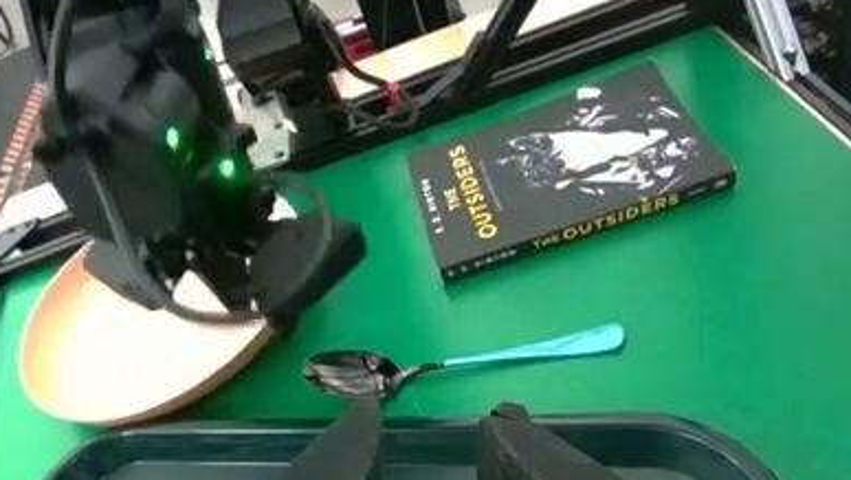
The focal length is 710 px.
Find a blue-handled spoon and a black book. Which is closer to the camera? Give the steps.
Blue-handled spoon: pixel (511, 355), depth ≈ 48.1 cm
Black book: pixel (579, 168), depth ≈ 56.9 cm
Depths: 48.1 < 56.9
Closer: blue-handled spoon
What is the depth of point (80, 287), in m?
0.70
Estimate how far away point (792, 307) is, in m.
0.44
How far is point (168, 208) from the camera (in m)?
0.35
